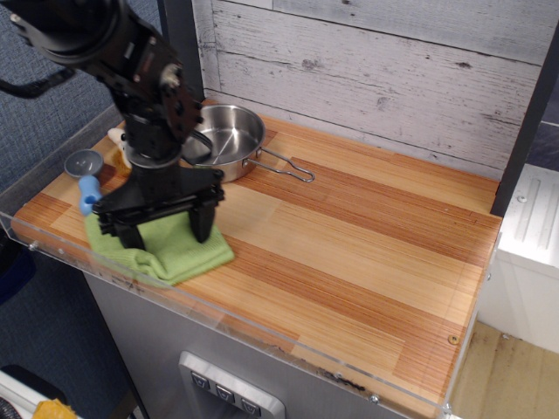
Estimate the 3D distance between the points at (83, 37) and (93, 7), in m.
0.014
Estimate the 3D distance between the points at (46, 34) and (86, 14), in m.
0.027
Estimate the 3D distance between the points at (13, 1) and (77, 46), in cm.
3.3
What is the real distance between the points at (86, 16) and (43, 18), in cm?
1.8
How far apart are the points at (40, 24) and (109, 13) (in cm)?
3.0
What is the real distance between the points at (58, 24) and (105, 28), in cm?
2.0
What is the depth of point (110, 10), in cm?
24.3
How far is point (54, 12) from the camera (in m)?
0.221
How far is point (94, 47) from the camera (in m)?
0.247
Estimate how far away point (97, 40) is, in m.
0.245
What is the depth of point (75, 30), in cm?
23.7
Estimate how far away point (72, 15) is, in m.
0.224
